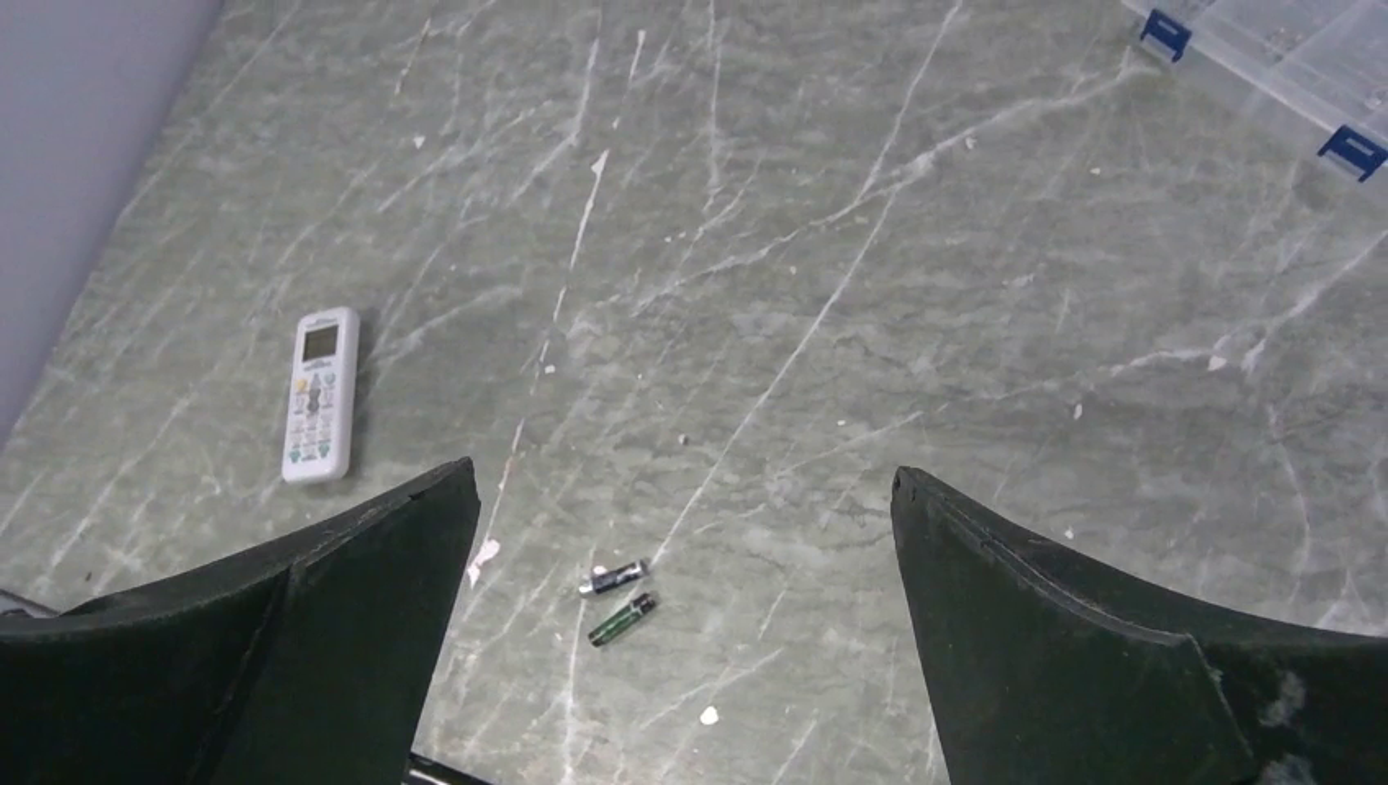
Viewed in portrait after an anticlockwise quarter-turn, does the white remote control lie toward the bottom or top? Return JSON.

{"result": "bottom"}

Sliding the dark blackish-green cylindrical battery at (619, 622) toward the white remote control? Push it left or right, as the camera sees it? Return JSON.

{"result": "left"}

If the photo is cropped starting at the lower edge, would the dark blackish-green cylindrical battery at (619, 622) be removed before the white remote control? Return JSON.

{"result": "yes"}

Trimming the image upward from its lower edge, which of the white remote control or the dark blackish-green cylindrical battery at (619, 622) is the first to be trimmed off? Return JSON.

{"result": "the dark blackish-green cylindrical battery"}

